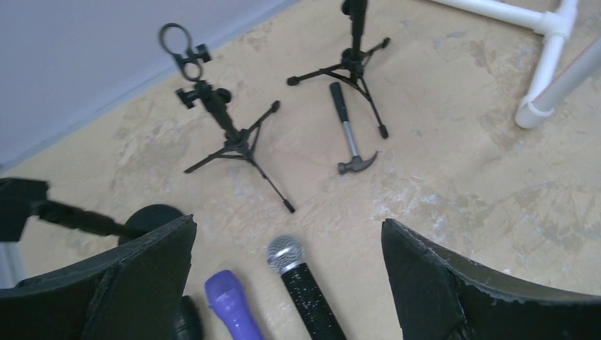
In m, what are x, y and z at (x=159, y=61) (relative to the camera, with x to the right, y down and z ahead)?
(-0.277, -0.212, 0.575)

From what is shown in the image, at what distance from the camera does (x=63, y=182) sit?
517mm

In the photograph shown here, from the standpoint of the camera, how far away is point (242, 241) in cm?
44.9

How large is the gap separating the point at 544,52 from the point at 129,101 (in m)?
0.726

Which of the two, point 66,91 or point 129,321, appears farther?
point 66,91

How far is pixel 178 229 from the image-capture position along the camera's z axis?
123mm

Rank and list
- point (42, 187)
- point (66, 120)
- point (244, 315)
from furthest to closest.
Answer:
point (66, 120), point (244, 315), point (42, 187)

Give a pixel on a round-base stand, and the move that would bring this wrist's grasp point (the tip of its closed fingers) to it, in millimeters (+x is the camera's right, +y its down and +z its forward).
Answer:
(151, 217), offset (-226, 43, 311)

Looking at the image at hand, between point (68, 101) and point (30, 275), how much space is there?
294 mm

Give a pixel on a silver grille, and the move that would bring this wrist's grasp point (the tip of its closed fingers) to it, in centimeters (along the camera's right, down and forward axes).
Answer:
(285,253), offset (-1.7, 7.9, 24.1)

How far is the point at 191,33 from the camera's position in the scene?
566mm

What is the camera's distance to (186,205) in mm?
478

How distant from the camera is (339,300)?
16.03 inches

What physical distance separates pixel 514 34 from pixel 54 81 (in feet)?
2.601

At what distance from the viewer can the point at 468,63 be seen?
52.2 cm

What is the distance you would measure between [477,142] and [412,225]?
0.170 m

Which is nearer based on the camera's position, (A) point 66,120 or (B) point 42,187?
(B) point 42,187

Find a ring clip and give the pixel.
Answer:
(200, 56)

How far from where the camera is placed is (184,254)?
130mm

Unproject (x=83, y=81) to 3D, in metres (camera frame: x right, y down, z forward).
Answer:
(-0.387, -0.158, 0.525)
